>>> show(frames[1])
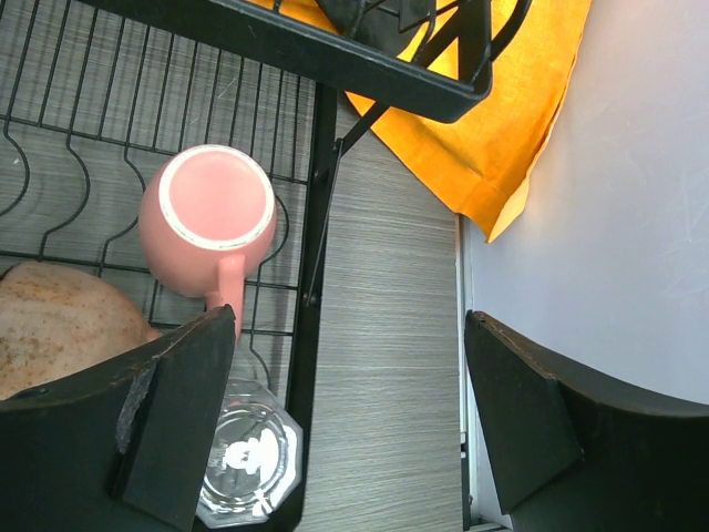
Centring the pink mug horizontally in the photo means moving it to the right.
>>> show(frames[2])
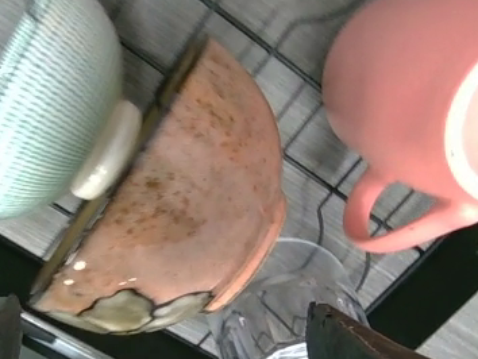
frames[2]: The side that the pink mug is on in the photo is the right.
